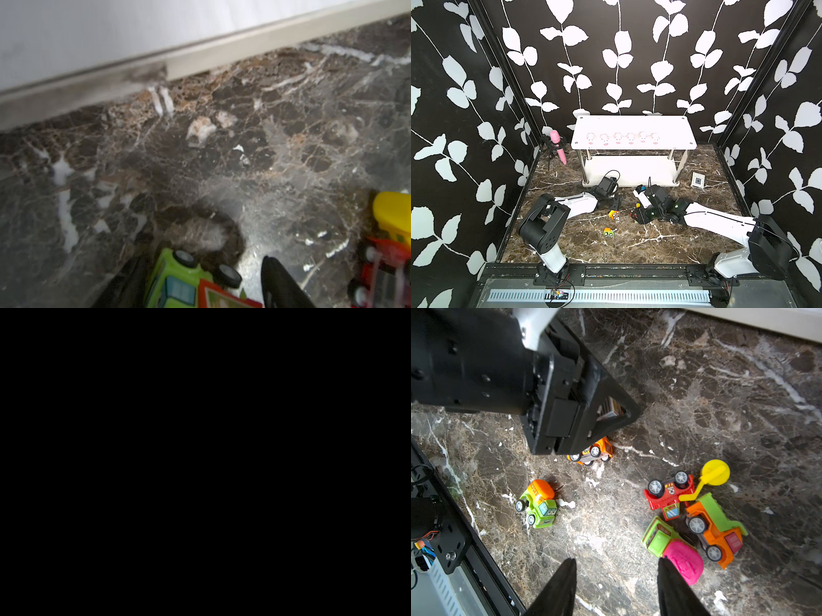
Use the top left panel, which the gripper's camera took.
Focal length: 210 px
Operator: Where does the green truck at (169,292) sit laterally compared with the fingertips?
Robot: Lining my fingers up with the green truck at (169,292) takes a sideways move of 0.5 inches to the left.
